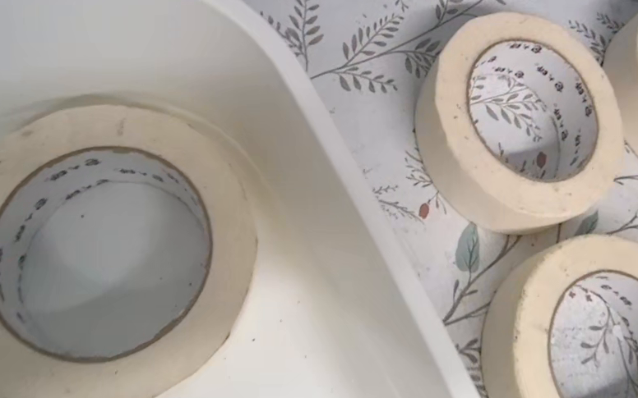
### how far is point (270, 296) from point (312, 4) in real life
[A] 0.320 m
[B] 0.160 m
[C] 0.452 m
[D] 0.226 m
[B]

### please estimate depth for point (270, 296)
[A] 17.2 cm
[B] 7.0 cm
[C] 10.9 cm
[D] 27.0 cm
[D]

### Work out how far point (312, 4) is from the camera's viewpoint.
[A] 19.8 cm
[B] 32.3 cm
[B]

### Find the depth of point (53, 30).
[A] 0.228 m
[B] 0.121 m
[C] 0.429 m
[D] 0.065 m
[A]

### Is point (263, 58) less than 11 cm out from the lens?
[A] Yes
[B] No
[B]

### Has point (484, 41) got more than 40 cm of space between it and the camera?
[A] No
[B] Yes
[A]

